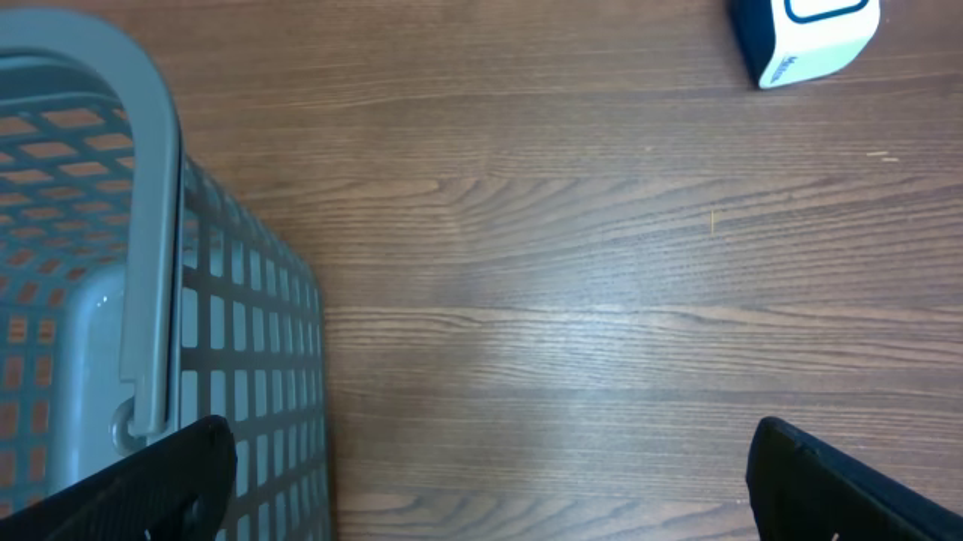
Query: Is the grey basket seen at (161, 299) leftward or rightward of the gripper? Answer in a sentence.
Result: From the hand's current position, the grey basket is to the left.
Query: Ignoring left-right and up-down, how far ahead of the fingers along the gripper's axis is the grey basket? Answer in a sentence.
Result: For the fingertips to be even with the grey basket, the arm must advance 7.4 cm.
